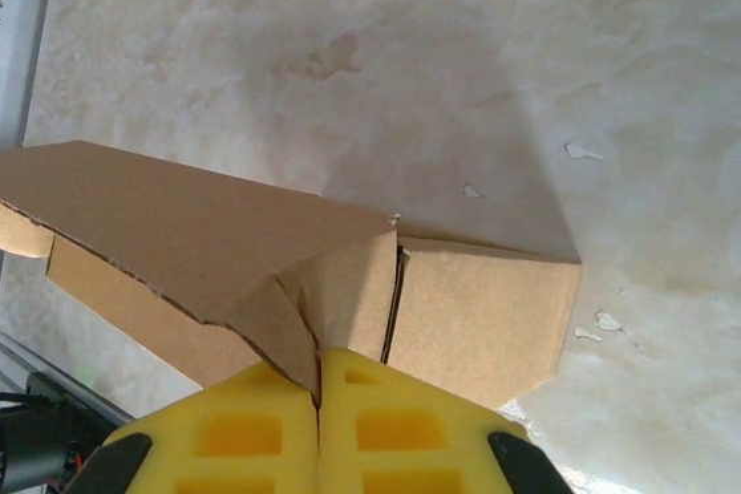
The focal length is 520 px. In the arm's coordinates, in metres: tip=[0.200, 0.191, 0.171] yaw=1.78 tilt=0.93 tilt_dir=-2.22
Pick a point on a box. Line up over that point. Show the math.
Box: at (223, 271)
Going straight down, the gripper lands at: (580, 322)
Error right in the picture ≈ -0.010 m
Error up in the picture ≈ 0.020 m
Picture right, in the arm's axes = (cos(yaw), sin(yaw)) = (cos(1.78), sin(1.78)) = (-0.208, 0.978)
Picture up, in the arm's axes = (-sin(yaw), cos(yaw)) = (-0.978, -0.208)
Move = error right · picture right + error up · picture up = -0.010 · (-0.208, 0.978) + 0.020 · (-0.978, -0.208) = (-0.017, -0.014) m
Target = tip + move = (0.200, 0.191) + (-0.017, -0.014) = (0.183, 0.177) m
Distance to move = √((-0.017)² + (-0.014)²) = 0.022 m
Already lined up (within 0.02 m)? 0.022 ≥ 0.02, so no
